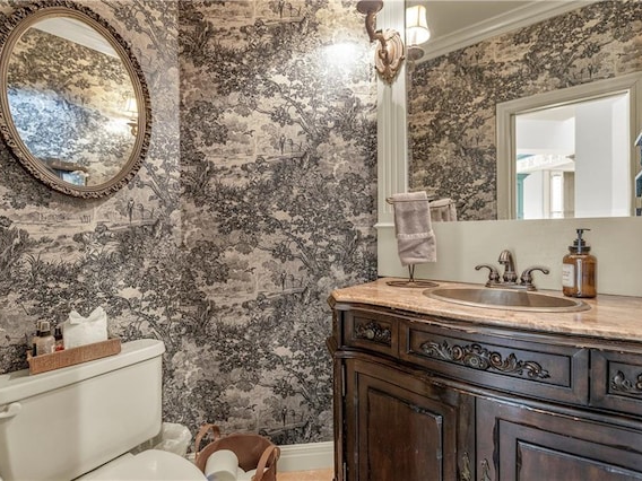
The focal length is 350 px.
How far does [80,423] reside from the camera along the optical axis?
1153 mm

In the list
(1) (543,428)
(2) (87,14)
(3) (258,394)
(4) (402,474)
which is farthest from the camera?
(3) (258,394)

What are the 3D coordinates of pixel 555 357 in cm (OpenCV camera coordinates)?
(52, 26, 77)

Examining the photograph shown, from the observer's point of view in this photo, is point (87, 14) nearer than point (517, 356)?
No

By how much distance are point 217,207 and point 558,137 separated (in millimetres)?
1472

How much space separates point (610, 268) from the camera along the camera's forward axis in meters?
1.17

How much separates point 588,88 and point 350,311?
1.16 meters

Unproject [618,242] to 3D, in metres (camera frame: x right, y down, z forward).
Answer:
(1.00, 0.01, 1.16)

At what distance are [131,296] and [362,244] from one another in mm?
1064

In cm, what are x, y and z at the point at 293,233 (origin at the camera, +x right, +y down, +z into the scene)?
(-13, -4, 173)

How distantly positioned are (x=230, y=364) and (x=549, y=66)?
189 cm

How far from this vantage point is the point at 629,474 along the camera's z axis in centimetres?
70

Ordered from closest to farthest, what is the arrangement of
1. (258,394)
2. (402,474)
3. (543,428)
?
(543,428), (402,474), (258,394)

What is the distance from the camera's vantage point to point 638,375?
69 cm

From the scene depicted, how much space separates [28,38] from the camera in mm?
1224

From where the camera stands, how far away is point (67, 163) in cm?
132

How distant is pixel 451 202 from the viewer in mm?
1551

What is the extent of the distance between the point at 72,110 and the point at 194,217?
24.5 inches

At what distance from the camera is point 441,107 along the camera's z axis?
1.58 meters

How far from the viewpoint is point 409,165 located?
1654 mm

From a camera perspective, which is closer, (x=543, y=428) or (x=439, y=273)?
(x=543, y=428)

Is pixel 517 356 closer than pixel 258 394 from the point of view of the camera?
Yes

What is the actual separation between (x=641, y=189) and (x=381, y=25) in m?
1.28
